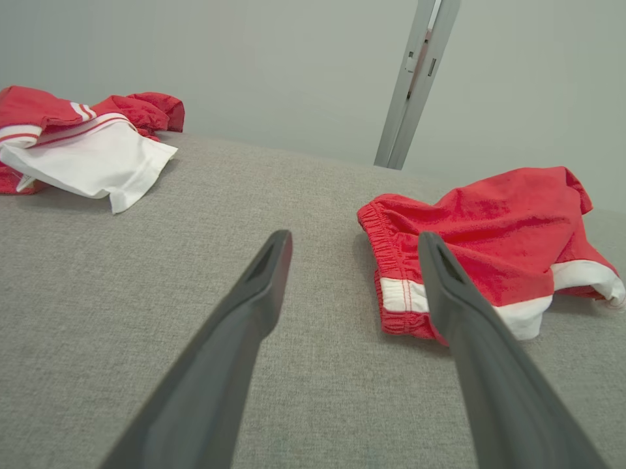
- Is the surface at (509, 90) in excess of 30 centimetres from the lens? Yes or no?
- yes
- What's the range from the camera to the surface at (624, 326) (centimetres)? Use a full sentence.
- The camera is separated from the surface at (624, 326) by 26 centimetres.
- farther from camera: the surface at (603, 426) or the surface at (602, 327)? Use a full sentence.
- When the surface at (603, 426) and the surface at (602, 327) are compared by camera distance, the farther is the surface at (602, 327).
